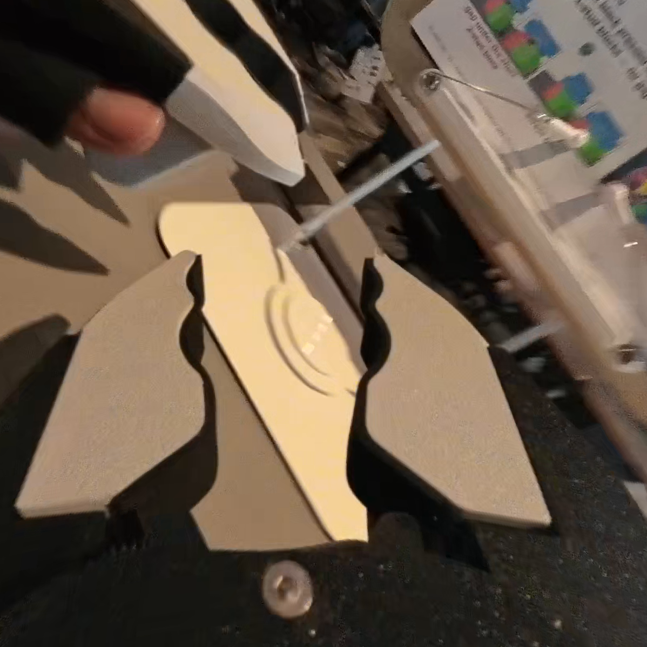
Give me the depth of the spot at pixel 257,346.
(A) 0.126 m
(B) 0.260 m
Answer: (B)
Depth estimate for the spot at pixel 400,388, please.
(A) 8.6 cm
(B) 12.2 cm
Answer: (A)
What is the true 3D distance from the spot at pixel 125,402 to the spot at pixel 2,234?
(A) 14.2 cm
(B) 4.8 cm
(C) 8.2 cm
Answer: (A)
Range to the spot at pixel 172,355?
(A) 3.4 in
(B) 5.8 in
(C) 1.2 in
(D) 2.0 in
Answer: (A)
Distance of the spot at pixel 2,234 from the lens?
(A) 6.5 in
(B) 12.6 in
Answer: (A)
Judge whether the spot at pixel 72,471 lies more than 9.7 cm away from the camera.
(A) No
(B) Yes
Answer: (A)
